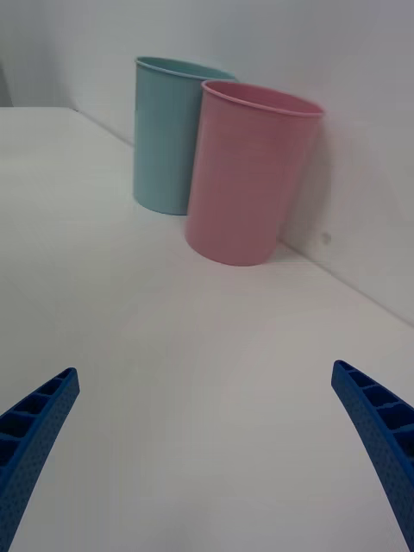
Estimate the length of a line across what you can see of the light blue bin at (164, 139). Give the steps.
Real span ≈ 26.7 cm
Edges: (150, 209), (188, 62)
Span in the image = sqrt((188 - 150)^2 + (209 - 62)^2) = 152 px
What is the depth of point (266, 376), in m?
0.360
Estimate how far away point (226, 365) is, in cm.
36.3
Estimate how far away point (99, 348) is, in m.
0.352
